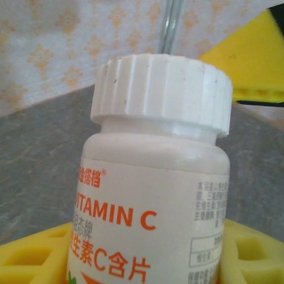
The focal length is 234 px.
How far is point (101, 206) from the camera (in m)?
0.057
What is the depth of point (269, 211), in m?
0.386
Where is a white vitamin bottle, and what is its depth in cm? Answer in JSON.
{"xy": [152, 200], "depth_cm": 5.3}
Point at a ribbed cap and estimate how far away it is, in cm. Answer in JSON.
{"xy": [161, 98], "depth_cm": 5.7}
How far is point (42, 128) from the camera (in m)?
0.467
